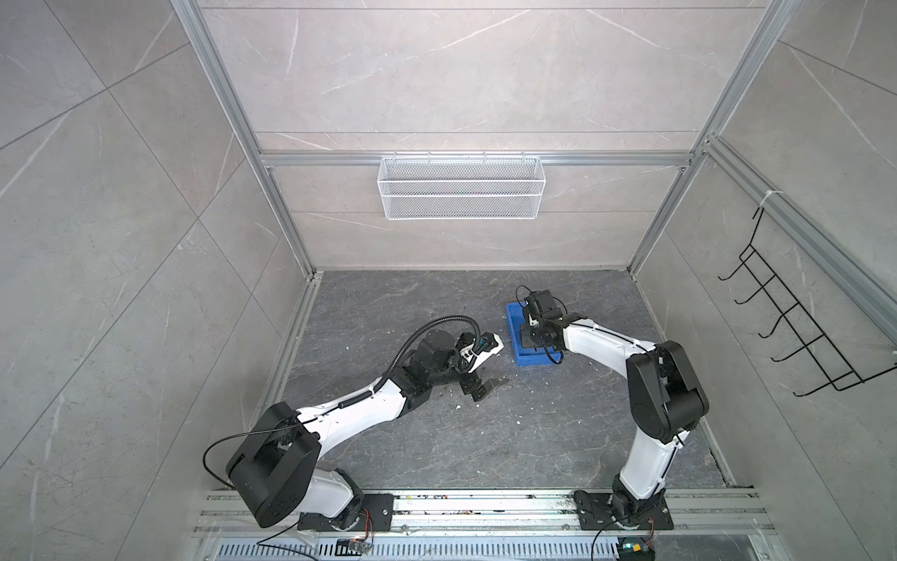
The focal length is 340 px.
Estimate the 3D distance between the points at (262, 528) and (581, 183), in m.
1.057
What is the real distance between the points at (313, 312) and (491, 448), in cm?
69.8
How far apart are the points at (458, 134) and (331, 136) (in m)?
0.339
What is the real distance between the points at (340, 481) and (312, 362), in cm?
44.5
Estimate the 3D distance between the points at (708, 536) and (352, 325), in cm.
102.9
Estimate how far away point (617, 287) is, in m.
1.193
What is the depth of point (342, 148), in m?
0.928
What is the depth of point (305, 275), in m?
1.257
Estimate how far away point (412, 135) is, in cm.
90.1
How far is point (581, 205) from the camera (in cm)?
107.3
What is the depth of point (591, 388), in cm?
94.7
